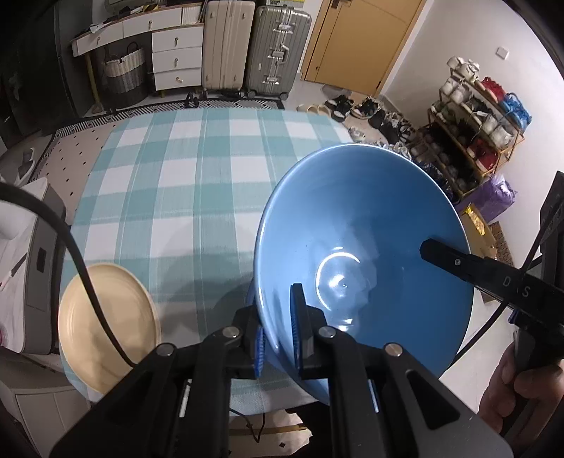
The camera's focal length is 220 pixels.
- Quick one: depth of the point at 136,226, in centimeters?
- about 32.4 centimeters
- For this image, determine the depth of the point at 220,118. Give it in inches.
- about 19.6 inches
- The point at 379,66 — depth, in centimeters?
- about 154.4 centimeters
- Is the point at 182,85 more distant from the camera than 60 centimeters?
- yes
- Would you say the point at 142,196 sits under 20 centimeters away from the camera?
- no
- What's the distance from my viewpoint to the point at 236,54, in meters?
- about 1.027 meters
